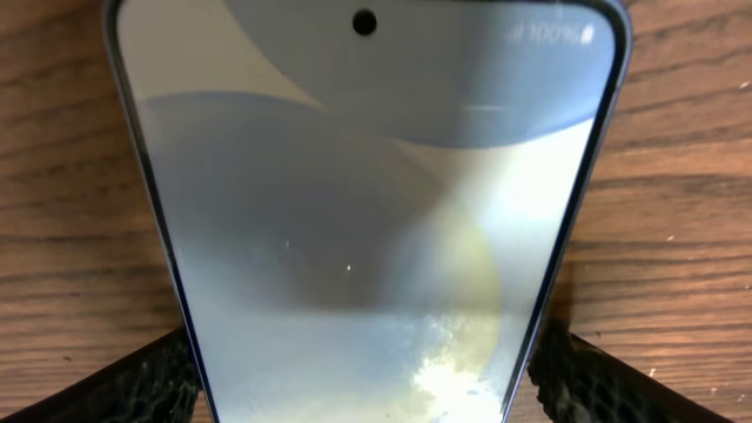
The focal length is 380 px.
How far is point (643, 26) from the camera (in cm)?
5.9
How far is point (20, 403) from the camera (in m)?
0.111
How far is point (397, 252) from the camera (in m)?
0.073
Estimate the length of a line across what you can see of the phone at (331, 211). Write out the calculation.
True span ≈ 7.8 cm
Opposite edges: (155, 211), (575, 211)
Span in pixels = 575 − 155 = 420 px
